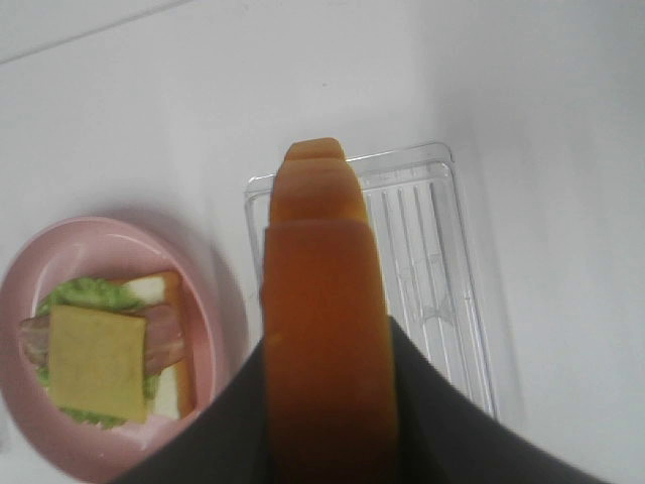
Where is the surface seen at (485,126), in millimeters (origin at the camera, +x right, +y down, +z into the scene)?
(107, -64, 331)

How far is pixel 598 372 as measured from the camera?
12.41 inches

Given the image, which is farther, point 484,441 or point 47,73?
point 47,73

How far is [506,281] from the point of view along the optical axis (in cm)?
33.0

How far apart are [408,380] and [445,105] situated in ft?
0.921

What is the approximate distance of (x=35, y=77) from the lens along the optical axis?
0.430 metres

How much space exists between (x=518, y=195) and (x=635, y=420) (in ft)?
0.505

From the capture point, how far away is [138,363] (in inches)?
14.32

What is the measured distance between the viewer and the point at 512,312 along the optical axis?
0.329 metres

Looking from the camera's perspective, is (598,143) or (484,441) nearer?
(484,441)

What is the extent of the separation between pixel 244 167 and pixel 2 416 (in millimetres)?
317

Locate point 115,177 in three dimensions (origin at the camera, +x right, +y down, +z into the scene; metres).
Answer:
(-0.168, -0.038, 0.413)

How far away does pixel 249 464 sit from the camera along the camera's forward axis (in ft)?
0.212

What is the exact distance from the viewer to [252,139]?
378 mm

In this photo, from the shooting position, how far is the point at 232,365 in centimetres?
38.7

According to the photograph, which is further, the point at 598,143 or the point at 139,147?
the point at 139,147

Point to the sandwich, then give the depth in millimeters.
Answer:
(102, 364), 377 millimeters

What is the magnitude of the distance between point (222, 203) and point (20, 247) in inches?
7.69
